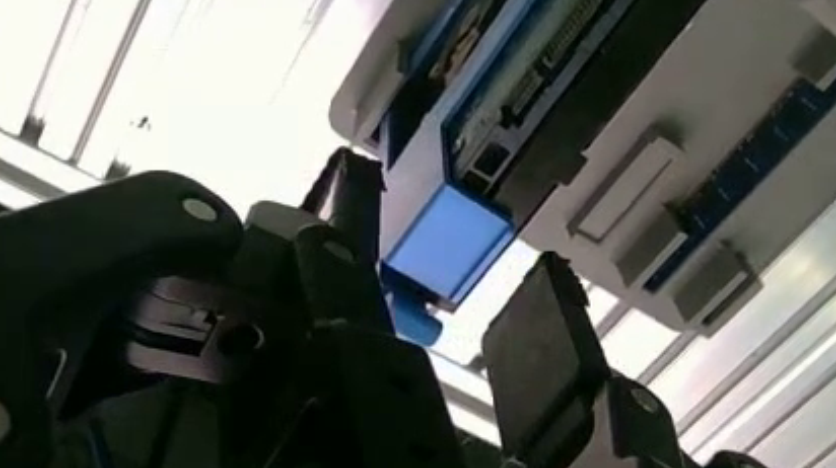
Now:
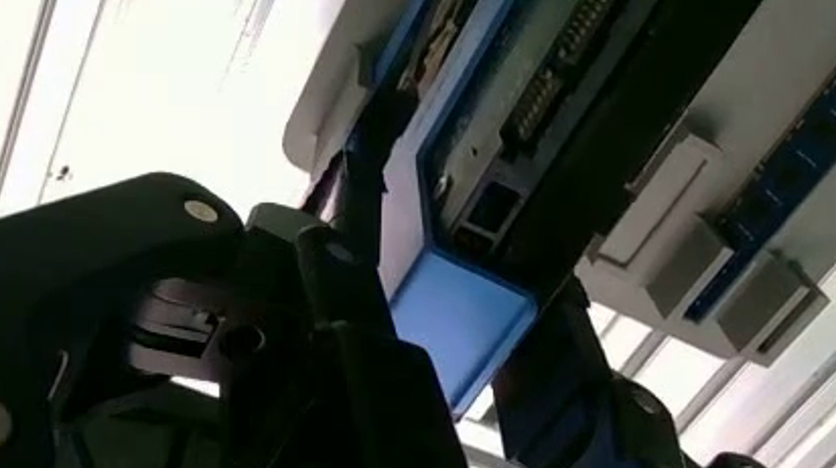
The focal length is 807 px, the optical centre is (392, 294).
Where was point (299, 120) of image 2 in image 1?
[343, 97]
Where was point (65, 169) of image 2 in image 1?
[145, 119]
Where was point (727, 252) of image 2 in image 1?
[682, 236]
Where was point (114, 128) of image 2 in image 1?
[191, 90]
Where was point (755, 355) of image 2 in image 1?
[701, 327]
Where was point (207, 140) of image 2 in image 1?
[266, 107]
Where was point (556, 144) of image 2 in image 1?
[535, 122]
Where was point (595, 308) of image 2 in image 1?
hidden
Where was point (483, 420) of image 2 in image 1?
[471, 367]
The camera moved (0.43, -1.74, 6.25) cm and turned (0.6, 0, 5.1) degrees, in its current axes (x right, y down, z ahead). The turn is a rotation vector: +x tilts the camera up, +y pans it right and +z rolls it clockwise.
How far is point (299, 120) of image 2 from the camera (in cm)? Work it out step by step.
Match in image 1: (343, 97)
Lens distortion: small
With the camera's turn undone = (343, 97) rotated by (-0.6, 0, -5.1) degrees = (326, 111)
Parallax in x = 326 - 299 = 27 px
Pixels from centre = 326 - 392 = -66 px
Depth = (focal length * move right - pixels from centre * move ahead) / parallax = (807 * 0.43 - (-66) * 6.25) / 27 = (347.01 - (-412.5)) / 27 = 759.51 / 27 = 28.1 cm
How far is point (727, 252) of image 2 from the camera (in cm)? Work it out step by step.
Match in image 1: (682, 236)
Lens distortion: small
With the camera's turn undone = (682, 236) rotated by (-0.6, 0, -5.1) degrees = (676, 219)
Parallax in x = 676 - 727 = -51 px
Pixels from centre = 676 - 392 = 284 px
Depth = (focal length * move right - pixels from centre * move ahead) / parallax = (807 * 0.43 - 284 * 6.25) / (-51) = (347.01 - 1775) / (-51) = -1427.99 / (-51) = 28.0 cm
